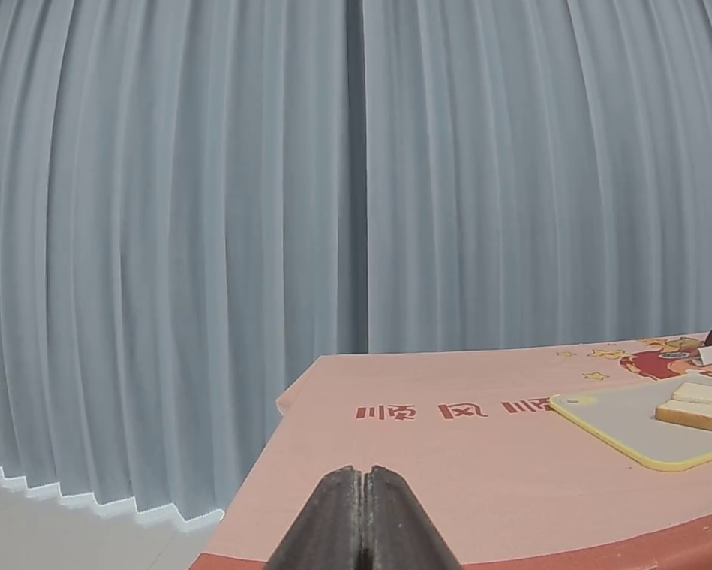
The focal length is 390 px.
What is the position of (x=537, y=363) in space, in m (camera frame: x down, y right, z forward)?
(0.130, 0.301, 0.608)

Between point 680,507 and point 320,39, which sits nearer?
point 680,507

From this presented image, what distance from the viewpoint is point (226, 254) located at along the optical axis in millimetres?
1237

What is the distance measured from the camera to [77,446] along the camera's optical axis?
4.209 feet

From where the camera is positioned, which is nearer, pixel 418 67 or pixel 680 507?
pixel 680 507

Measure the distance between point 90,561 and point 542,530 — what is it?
58.14 inches

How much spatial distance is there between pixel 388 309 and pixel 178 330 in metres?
0.714

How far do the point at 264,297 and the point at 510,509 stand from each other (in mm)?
1094

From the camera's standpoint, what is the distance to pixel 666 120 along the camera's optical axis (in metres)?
1.177

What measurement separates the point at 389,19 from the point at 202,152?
80.7 centimetres

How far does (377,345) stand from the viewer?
3.898ft

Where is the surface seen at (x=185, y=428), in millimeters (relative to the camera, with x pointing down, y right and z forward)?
(512, -602, 1273)

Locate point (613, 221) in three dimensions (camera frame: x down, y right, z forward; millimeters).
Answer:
(-217, 893, 1197)

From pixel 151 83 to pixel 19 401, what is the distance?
1.397 metres

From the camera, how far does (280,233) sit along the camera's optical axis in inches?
47.23

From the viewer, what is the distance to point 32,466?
1273 millimetres

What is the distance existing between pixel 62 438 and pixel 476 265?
67.26 inches

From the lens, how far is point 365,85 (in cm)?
117.1

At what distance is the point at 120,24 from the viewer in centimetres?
123.2

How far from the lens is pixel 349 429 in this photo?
0.377 metres
